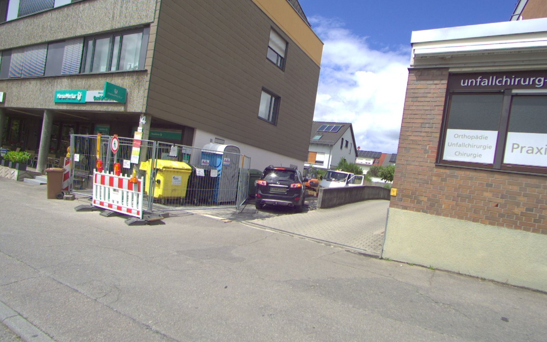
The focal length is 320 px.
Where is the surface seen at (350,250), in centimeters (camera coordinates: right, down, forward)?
(176, 174, 722)

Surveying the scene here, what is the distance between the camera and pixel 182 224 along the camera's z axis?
8228 millimetres

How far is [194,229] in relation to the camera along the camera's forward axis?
7.81 metres

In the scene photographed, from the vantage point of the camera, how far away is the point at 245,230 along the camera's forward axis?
27.1 feet

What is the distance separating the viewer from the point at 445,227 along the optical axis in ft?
20.1

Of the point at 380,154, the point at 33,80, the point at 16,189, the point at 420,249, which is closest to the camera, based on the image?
the point at 420,249

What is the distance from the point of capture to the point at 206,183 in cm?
1202

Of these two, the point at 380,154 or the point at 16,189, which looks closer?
the point at 16,189

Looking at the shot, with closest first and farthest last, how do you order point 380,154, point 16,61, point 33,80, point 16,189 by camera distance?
point 16,189, point 33,80, point 16,61, point 380,154

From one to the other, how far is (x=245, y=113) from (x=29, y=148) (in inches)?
562

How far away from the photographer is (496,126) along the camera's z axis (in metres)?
6.05

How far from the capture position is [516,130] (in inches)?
231

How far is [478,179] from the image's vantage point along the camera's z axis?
5939 millimetres

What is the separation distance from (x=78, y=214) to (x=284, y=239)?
539 cm

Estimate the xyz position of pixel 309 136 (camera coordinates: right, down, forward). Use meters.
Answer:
(2.44, -2.30, 22.02)

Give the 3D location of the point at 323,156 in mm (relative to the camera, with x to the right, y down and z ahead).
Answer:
(7427, -2058, 47345)

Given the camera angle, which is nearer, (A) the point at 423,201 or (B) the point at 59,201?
(A) the point at 423,201

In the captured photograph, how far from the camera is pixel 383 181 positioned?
44446 mm

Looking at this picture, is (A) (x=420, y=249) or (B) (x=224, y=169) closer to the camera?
(A) (x=420, y=249)

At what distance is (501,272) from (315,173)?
3407 cm

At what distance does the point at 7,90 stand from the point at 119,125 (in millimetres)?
7017

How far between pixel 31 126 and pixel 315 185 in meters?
23.3

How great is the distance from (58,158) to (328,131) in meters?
38.7
